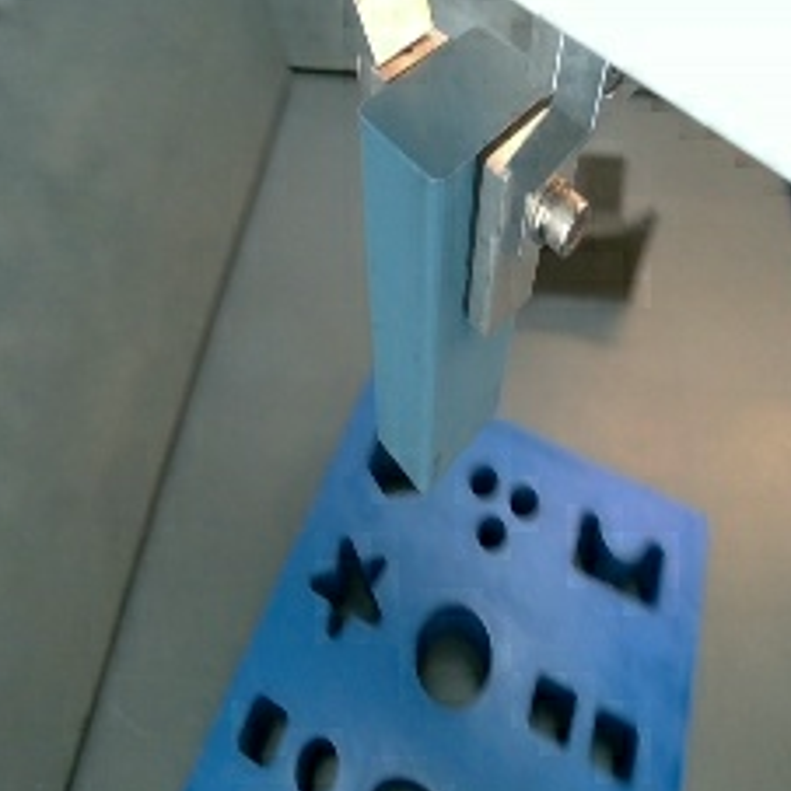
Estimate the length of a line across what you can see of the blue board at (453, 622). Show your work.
True span ~ 23.7 cm
Edge pixels: (269, 602), (693, 650)
Span in the image = sqrt((693 - 269)**2 + (650 - 602)**2) = 427 px
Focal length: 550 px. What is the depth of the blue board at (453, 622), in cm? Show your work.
Distance from the camera = focal length * true span / span in the image = 550 * 23.7 / 427 = 30.5 cm
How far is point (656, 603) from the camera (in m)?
0.311
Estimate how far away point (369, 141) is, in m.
0.123
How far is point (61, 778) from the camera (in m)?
0.316
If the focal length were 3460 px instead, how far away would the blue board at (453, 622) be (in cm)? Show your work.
Distance from the camera = focal length * true span / span in the image = 3460 * 23.7 / 427 = 192.0 cm
